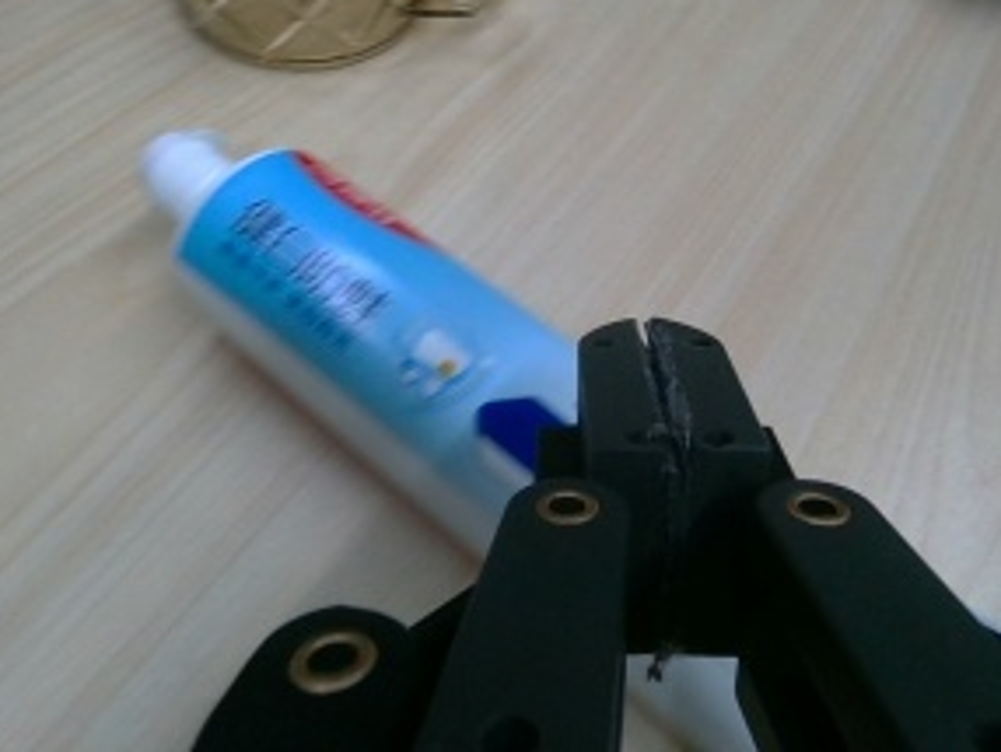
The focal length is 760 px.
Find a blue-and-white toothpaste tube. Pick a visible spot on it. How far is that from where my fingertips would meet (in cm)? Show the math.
Where the fingertips would meet: pixel (642, 383), depth ≈ 11.4 cm
Blue-and-white toothpaste tube: pixel (411, 355), depth ≈ 13.0 cm
Ahead = object depth - fingertip depth = 13.0 - 11.4 = 1.6 cm
Right of the fingertips ≈ -3.8 cm
Down from the fingertips ≈ -0.4 cm
Straight-line distance = √(ahead² + right² + down²) = √(1.6² + (-3.8)² + (-0.4)²) = 4.1 cm
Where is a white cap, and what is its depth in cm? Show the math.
Pixel: (183, 162)
Opposite edges: (154, 200), (210, 133)
Span in the image = √((210 - 154)² + (200 - 133)²) = 87 px
Actual span ≈ 1.8 cm
Distance = focal length × actual span / span in the image = 760 × 1.8 / 87 = 15.7 cm
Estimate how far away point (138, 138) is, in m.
0.186
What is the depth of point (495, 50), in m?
0.222
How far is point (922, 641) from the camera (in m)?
0.054
